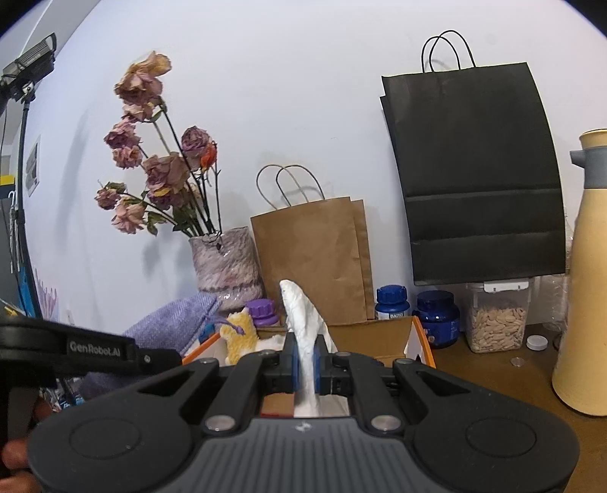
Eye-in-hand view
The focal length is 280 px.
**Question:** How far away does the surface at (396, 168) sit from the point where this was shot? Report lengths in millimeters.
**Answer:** Looks like 458 millimeters.

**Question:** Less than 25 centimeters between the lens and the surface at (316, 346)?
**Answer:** Yes

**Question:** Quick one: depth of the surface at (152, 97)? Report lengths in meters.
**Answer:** 0.300 meters or so.

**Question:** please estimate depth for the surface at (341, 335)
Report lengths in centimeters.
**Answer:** 43.9 centimeters from the camera.

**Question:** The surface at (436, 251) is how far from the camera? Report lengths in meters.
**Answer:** I'd say 0.360 meters.

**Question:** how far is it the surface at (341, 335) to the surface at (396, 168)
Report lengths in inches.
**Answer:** 12.0 inches

